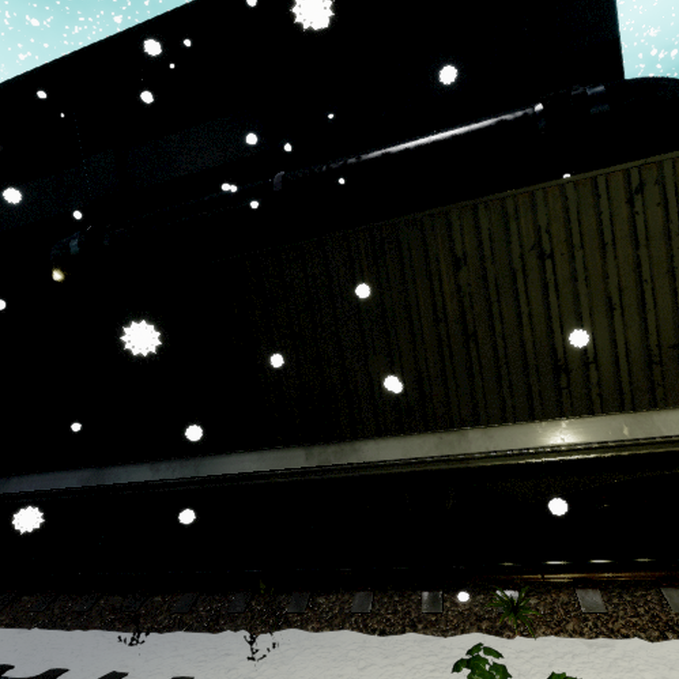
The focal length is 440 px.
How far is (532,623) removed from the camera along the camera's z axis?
155 inches

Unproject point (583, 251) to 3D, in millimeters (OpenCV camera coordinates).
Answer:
(2421, -855, 4350)

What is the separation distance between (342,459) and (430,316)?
1.91 metres

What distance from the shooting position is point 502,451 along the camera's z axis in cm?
441

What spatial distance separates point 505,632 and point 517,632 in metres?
0.11

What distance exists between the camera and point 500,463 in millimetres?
4401

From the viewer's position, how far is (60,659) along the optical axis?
457 cm

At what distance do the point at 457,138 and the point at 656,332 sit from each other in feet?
16.6

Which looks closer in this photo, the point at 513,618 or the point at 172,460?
the point at 513,618

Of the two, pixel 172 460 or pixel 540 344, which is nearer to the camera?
pixel 540 344

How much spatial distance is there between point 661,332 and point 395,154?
18.0 feet

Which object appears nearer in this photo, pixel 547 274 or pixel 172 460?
pixel 547 274

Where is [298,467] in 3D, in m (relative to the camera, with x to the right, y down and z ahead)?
(-0.48, 1.54, 5.06)

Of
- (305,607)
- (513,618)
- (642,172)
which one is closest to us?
(513,618)

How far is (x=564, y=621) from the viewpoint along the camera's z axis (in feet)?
12.8

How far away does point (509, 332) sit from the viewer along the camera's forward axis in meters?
4.58

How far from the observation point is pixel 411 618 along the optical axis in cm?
431

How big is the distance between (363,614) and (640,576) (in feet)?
9.42

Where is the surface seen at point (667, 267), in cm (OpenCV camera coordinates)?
(315, -67, 417)

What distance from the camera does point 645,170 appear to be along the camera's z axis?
4.22 metres

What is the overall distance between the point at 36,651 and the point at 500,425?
5899 mm

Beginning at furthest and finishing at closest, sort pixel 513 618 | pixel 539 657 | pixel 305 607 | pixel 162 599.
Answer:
1. pixel 162 599
2. pixel 305 607
3. pixel 513 618
4. pixel 539 657

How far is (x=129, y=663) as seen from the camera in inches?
168
